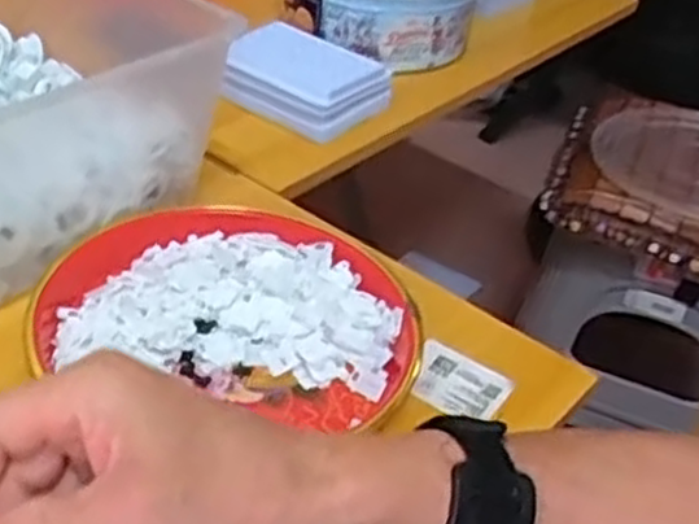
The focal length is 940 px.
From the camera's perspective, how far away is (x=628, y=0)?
1.057 meters

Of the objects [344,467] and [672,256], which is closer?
[344,467]

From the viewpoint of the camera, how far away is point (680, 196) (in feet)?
3.314

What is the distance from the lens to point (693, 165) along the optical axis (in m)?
1.069

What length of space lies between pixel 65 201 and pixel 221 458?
298mm

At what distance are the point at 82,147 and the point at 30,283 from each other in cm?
10.5

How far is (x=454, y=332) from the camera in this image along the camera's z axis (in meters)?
0.590

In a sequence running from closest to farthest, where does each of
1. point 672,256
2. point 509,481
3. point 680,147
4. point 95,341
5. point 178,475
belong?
point 178,475 < point 509,481 < point 95,341 < point 672,256 < point 680,147

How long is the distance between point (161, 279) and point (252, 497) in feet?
0.917

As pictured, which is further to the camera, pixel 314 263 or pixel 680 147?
pixel 680 147

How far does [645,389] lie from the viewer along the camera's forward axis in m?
1.103

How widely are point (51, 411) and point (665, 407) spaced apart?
3.014 ft

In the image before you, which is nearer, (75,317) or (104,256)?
(75,317)

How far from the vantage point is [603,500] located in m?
0.378

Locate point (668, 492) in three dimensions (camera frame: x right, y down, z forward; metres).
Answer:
(0.123, 0.090, 0.385)

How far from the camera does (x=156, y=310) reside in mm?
554

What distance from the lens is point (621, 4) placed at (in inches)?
41.74

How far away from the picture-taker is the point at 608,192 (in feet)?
3.315

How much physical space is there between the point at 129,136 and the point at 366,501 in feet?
1.191

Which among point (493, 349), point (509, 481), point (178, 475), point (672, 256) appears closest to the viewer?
point (178, 475)

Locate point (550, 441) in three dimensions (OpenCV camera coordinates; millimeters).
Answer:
(79, 71, 387)

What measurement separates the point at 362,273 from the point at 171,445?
0.299 meters

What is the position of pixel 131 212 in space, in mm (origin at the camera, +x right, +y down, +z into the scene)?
(-141, -32, 595)
